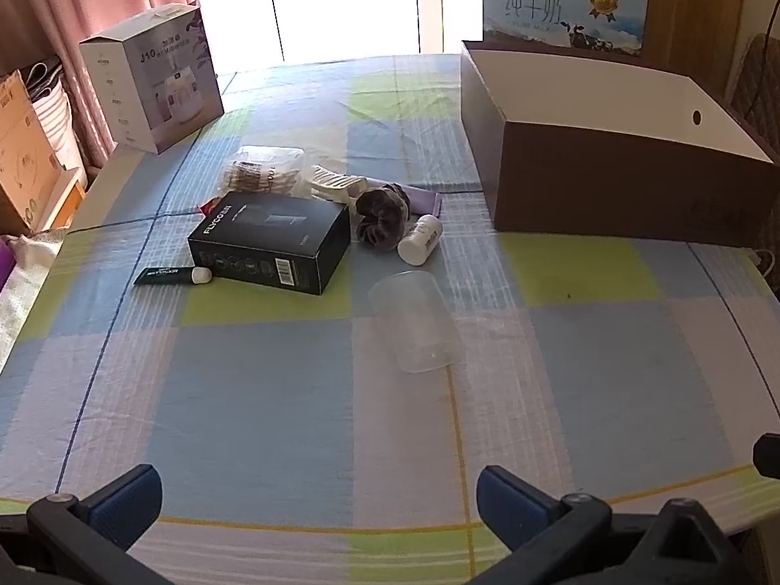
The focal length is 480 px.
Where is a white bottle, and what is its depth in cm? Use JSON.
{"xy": [417, 245], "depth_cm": 40.5}
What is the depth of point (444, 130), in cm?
57.0
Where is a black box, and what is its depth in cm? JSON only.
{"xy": [265, 239], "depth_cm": 40.2}
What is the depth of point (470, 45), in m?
0.49
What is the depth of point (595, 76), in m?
0.48
